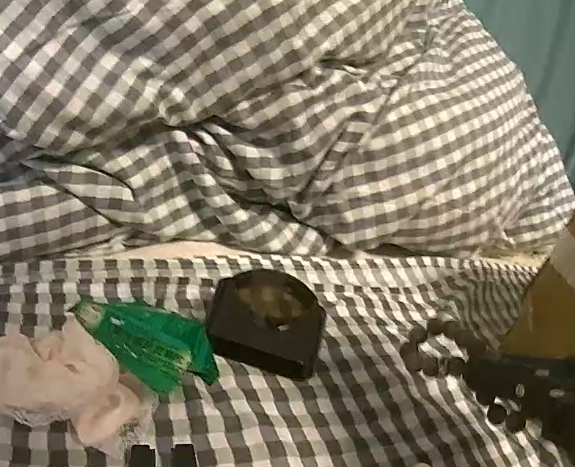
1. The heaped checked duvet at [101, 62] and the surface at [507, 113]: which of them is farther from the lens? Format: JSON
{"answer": "surface at [507, 113]"}
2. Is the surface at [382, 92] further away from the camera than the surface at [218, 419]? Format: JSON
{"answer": true}
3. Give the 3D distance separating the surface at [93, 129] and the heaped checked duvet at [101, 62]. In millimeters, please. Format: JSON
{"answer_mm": 47}
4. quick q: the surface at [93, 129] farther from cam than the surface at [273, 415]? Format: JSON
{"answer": true}
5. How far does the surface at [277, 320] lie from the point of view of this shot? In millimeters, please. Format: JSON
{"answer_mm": 262}
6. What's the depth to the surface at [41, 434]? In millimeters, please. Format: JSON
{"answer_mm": 179}
